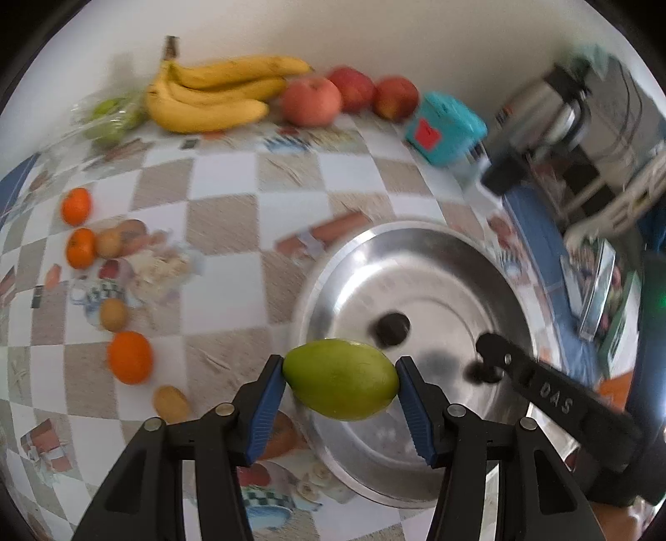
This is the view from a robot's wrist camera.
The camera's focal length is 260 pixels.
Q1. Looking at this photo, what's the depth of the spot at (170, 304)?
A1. about 16.4 cm

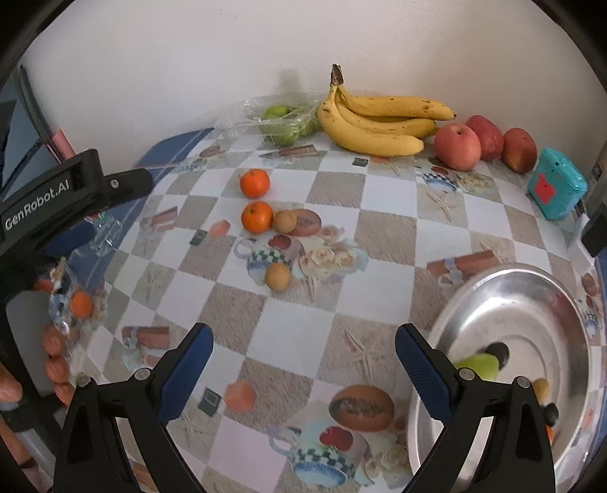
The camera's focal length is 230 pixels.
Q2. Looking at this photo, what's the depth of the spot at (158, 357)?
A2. about 20.5 cm

